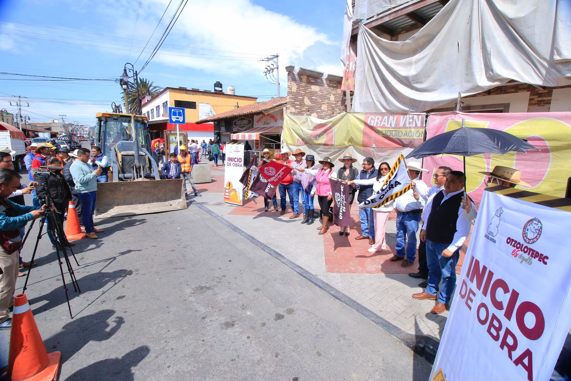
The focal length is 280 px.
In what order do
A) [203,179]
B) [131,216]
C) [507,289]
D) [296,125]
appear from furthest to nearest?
[203,179], [296,125], [131,216], [507,289]

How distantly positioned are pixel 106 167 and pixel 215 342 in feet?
23.7

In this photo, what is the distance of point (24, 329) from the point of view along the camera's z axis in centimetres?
257

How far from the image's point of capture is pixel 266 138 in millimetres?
18125

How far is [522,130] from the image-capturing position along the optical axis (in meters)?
5.70

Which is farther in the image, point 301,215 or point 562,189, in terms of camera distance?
point 301,215

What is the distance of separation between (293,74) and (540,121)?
8846 mm

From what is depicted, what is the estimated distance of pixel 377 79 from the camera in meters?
9.68

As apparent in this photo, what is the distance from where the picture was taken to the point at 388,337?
3.24m

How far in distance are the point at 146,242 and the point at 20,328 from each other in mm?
3522

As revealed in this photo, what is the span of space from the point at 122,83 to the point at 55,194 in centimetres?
1798

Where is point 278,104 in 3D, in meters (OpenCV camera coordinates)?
(-0.38, -4.95, 16.38)

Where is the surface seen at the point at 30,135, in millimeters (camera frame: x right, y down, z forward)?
(-35411, -7646, 39219)

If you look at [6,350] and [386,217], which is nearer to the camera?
[6,350]

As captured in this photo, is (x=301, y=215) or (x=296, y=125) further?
(x=296, y=125)

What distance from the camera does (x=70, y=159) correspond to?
22.6 ft

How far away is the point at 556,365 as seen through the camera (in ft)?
5.81

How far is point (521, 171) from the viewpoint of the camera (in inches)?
228

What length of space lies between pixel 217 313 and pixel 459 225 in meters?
3.15

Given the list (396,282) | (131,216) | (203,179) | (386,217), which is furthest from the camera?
(203,179)

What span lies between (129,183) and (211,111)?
30.0 m

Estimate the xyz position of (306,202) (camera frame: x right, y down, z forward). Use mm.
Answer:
(563, 308, 7504)

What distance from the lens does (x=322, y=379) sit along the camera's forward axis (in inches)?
104
